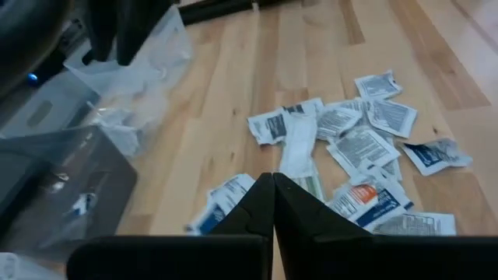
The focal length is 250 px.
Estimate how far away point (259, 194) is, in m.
0.082
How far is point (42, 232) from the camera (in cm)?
31.2
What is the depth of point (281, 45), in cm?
43.0
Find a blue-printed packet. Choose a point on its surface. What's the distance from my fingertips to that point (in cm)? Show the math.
Where the fingertips would meet: at (274, 186), depth ≈ 11.0 cm
Blue-printed packet: at (436, 155), depth ≈ 22.4 cm
Forward = object depth - fingertip depth = 22.4 - 11.0 = 11.4 cm
Right of the fingertips ≈ 15.7 cm
Down from the fingertips ≈ -0.7 cm
Total distance = √(forward² + right² + down²) = √(11.4² + 15.7² + (-0.7)²) = 19.4 cm
